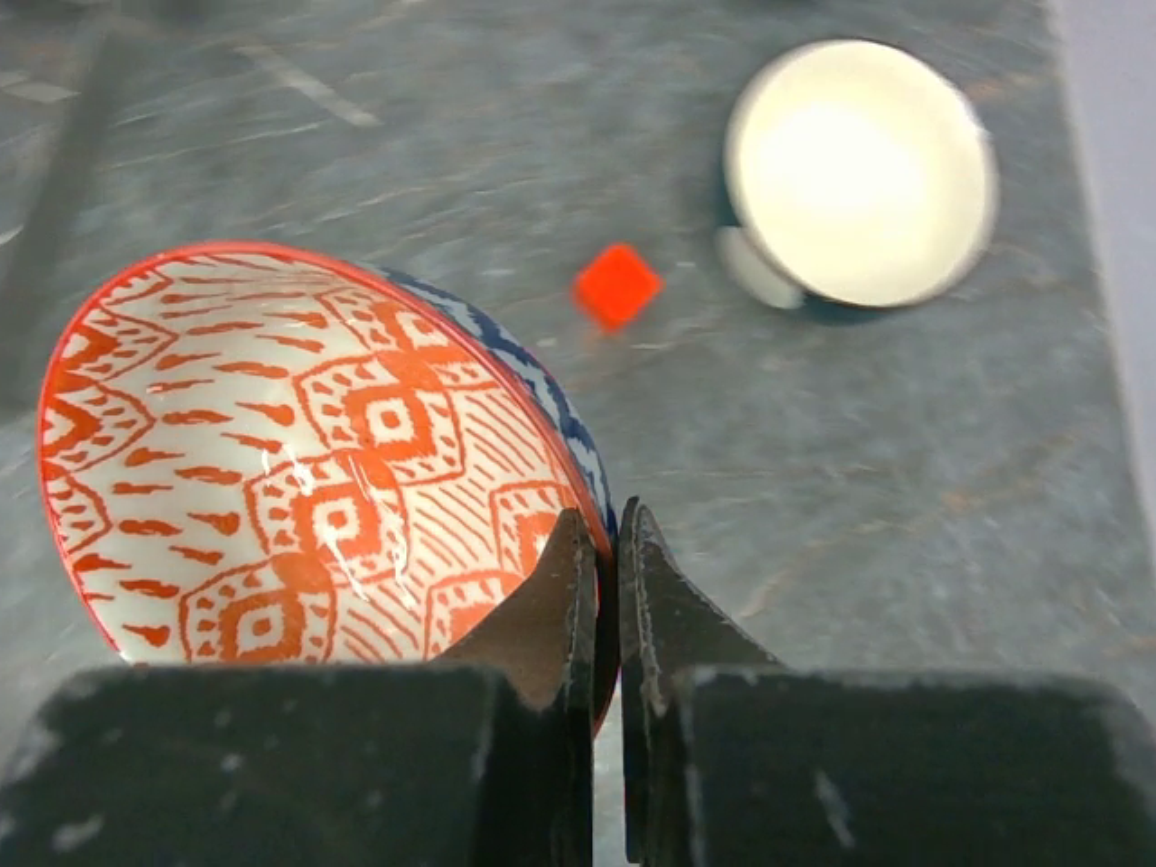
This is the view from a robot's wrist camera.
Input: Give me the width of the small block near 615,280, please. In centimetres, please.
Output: 3 centimetres
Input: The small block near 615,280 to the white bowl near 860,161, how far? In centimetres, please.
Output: 11 centimetres
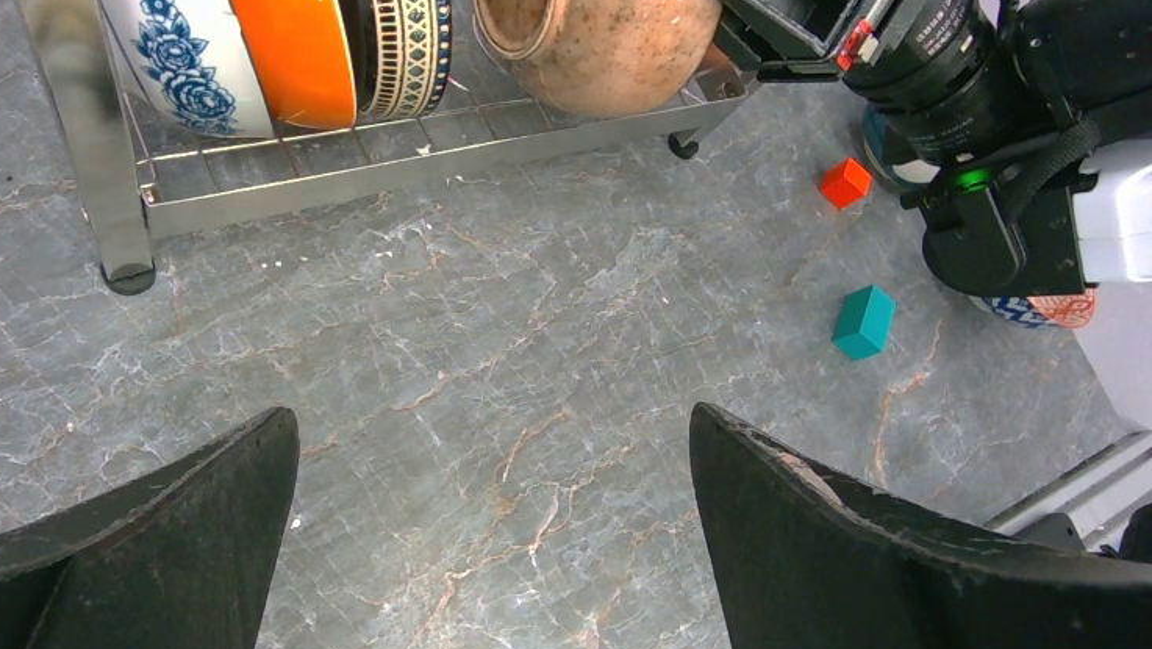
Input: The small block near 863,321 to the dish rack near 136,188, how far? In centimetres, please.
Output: 46 centimetres
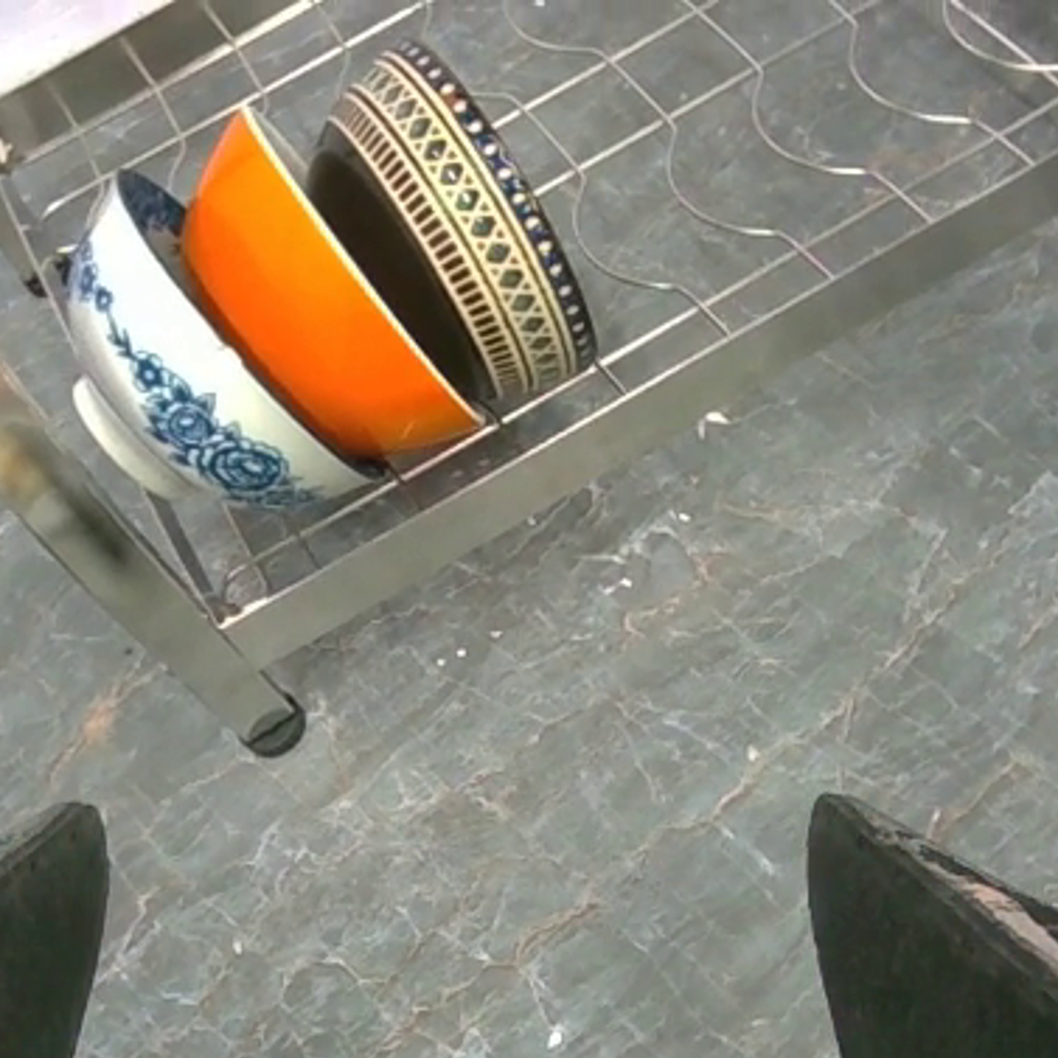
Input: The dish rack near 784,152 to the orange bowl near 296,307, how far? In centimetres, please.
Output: 25 centimetres
